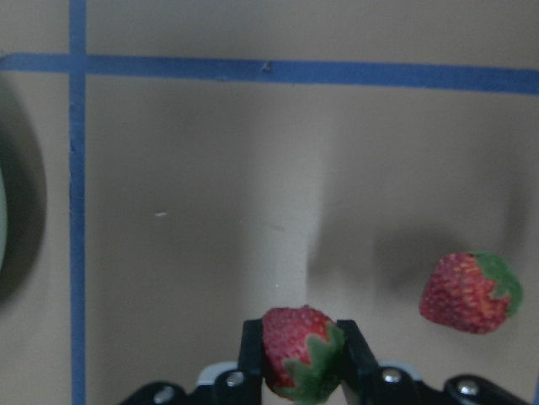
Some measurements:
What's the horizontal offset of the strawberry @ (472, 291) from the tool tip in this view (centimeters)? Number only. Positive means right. 6.3
